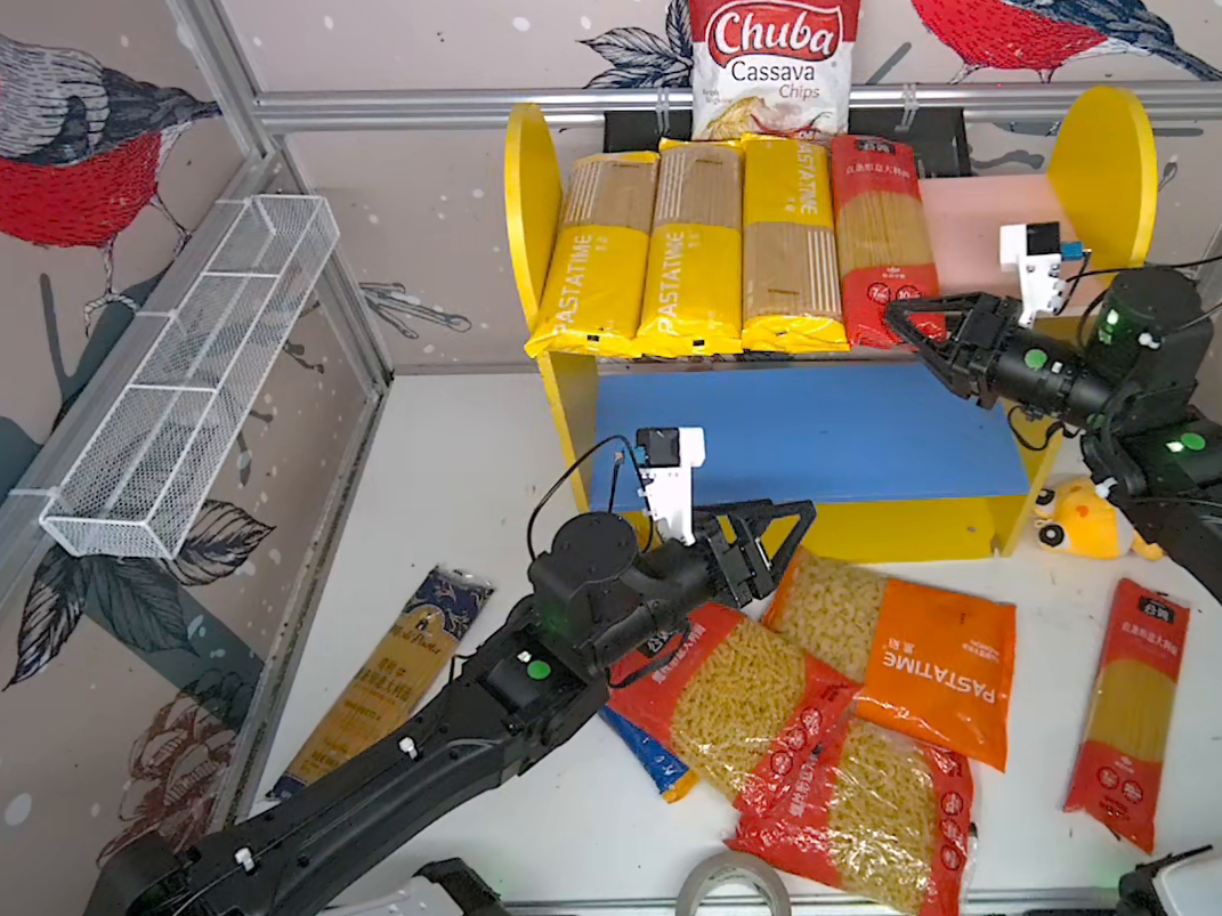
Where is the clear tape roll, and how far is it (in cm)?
(746, 862), 76.4 cm
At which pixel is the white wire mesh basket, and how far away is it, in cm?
(240, 308), 86.9 cm
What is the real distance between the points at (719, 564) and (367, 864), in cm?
28.4
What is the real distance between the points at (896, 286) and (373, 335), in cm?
86.0
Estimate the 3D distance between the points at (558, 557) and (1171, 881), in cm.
52.8
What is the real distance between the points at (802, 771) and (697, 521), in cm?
32.2
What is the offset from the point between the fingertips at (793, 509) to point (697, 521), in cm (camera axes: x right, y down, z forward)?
-7.8, 0.5, -5.3
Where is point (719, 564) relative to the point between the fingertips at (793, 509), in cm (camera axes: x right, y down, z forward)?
-6.1, 3.3, -8.5
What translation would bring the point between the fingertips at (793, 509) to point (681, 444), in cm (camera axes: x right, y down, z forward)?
-9.0, -5.5, -5.6
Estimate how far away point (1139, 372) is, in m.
0.554
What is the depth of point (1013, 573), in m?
1.011
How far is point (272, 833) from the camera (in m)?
0.443
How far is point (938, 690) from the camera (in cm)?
88.6
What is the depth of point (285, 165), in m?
0.992
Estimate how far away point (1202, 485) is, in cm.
53.4
